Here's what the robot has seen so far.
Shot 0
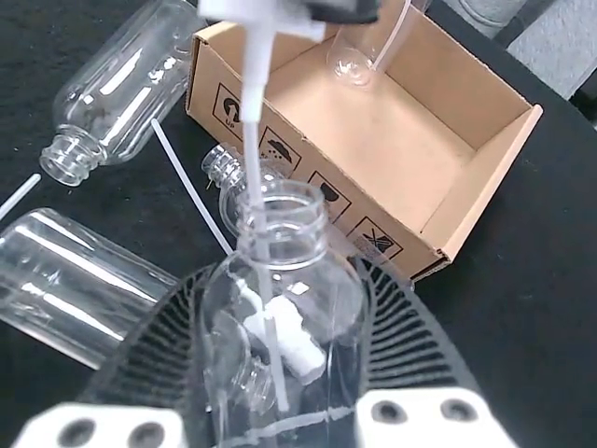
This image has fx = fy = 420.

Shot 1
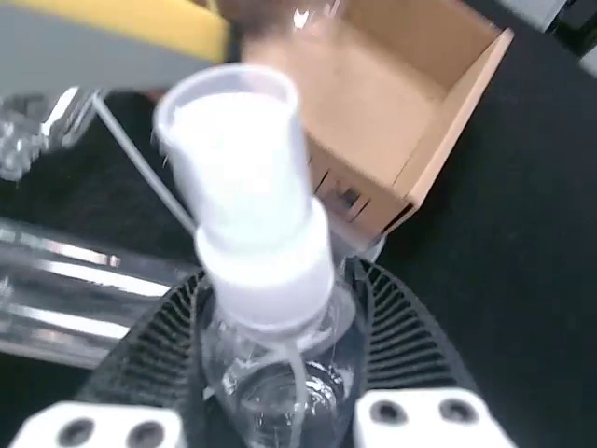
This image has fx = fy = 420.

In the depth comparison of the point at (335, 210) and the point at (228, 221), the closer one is the point at (228, 221).
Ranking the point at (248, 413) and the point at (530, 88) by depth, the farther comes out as the point at (530, 88).
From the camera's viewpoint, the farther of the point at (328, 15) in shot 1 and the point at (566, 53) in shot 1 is the point at (566, 53) in shot 1.
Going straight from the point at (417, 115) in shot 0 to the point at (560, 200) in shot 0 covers 5 inches.
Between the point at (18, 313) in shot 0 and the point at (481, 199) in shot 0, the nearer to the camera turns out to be the point at (18, 313) in shot 0.
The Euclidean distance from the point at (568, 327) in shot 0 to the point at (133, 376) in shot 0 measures 10 inches.
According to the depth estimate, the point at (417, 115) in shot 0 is 12 inches from the camera.
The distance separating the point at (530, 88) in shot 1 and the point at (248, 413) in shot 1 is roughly 13 inches.
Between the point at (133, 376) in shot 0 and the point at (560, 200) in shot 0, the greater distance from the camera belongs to the point at (560, 200) in shot 0.
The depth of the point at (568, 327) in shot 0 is 10 inches.
